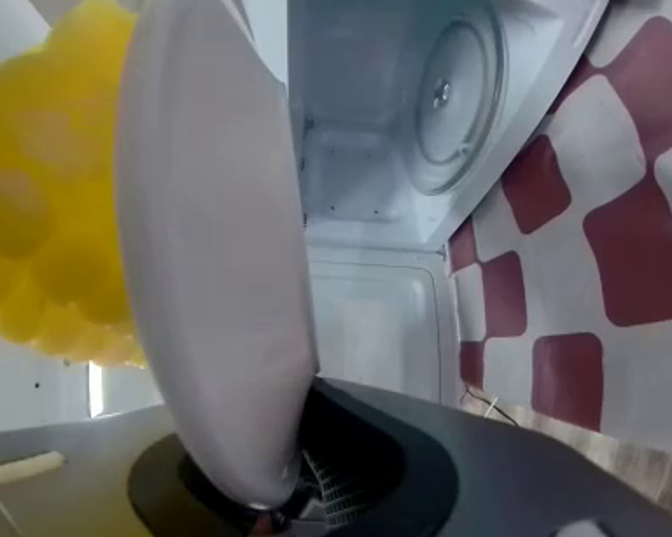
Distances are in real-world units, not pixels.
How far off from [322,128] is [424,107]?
0.613 ft

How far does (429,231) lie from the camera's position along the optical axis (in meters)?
0.342

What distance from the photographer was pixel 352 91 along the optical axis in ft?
1.277

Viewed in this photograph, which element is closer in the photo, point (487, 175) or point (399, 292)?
point (487, 175)

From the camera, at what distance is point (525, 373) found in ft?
0.709

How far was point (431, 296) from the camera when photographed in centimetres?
33.4

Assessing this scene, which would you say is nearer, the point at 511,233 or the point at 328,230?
the point at 511,233

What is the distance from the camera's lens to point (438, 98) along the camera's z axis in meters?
0.287

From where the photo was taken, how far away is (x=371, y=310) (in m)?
0.324

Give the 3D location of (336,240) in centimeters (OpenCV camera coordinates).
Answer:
(0.1, -3.5, 33.6)

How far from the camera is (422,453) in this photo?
59 millimetres

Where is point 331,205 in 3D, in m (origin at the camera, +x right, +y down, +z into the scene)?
(-0.005, -0.087, 0.360)

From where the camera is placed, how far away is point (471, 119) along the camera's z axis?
226 millimetres

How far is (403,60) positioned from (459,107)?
0.580 ft

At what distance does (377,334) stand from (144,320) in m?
0.295

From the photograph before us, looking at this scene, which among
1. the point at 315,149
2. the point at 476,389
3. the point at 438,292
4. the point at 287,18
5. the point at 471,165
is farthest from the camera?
the point at 315,149

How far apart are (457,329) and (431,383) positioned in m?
0.076
